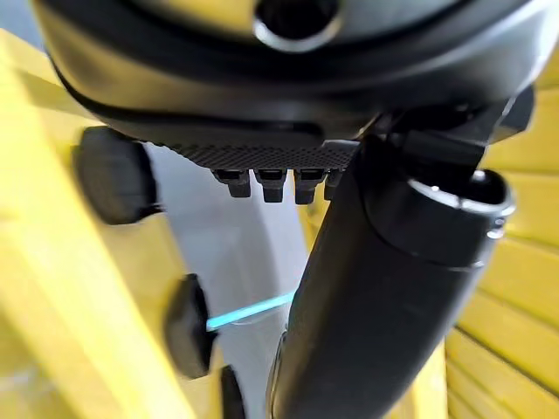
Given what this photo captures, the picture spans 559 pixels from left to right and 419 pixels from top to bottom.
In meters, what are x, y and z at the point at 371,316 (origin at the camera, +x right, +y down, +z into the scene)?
(0.021, 0.025, 0.070)

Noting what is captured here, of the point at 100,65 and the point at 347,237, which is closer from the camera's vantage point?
the point at 100,65

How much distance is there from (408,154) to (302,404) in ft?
0.286

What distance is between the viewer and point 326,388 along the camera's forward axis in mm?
84

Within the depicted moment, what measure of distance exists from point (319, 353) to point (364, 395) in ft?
0.065

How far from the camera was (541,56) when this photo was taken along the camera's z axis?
48 mm

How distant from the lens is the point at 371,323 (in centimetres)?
7.0

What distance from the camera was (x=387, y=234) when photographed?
63mm

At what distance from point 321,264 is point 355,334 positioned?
2.1cm

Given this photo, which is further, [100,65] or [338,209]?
[338,209]

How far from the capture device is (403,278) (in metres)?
0.065

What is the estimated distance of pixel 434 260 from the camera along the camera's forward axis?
0.199 ft

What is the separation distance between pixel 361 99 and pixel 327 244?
0.039 m

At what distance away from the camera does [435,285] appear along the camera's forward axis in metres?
0.063

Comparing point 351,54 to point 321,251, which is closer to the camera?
point 351,54

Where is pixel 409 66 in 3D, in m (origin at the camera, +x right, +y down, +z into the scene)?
(0.021, -0.028, 0.048)

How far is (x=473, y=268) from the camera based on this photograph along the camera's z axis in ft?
0.201

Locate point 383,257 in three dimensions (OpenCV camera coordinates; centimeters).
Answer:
(2.2, 0.9, 6.6)

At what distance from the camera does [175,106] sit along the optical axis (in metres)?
0.055

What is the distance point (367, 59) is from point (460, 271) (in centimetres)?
4.9
